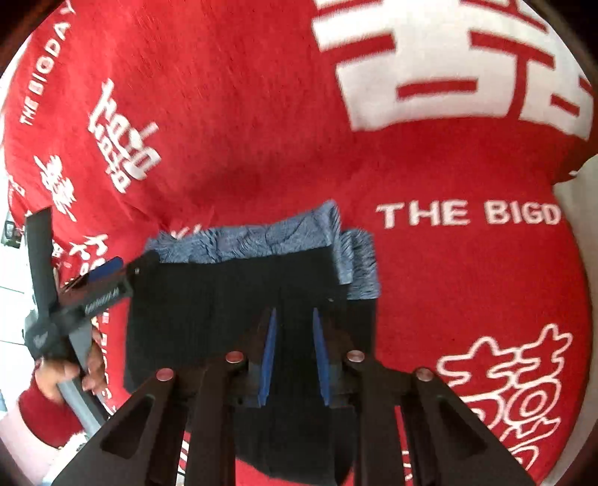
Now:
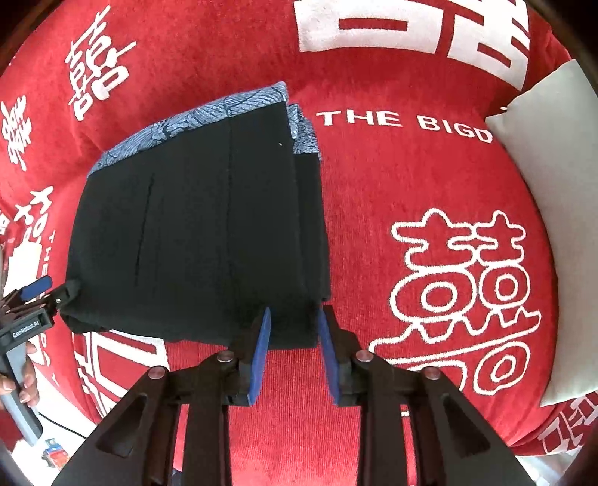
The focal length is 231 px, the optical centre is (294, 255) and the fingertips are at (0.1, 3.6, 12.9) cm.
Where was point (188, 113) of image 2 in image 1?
[234, 240]
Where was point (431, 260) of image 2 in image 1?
[467, 391]
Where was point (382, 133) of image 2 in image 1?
[449, 237]
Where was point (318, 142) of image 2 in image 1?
[377, 259]
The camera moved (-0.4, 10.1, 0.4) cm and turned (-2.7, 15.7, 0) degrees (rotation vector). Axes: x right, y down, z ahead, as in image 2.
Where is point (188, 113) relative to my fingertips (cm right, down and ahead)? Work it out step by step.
In image 1: (234, 240)
Lens distortion: too large to triangulate
Depth: about 15.0 cm
Right of the camera: about -8.7 cm
Down from the camera: about -11.8 cm
Offset = (right, down, depth) - fingertips = (-8.7, -11.8, 15.0) - (0.1, 3.6, 12.9) = (-8.8, -15.4, 2.1) cm
If I closed now, would that point be between the fingertips? no
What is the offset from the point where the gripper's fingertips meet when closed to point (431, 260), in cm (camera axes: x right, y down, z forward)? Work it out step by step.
In image 1: (467, 391)
Lens distortion: too large to triangulate
Depth: about 16.0 cm
Right of the camera: about 10.9 cm
Down from the camera: about 0.4 cm
Offset = (right, down, depth) - fingertips = (10.9, 0.4, 16.0) - (0.1, 3.6, 12.9) = (10.8, -3.2, 3.1) cm
If I closed now, would that point be between the fingertips? no
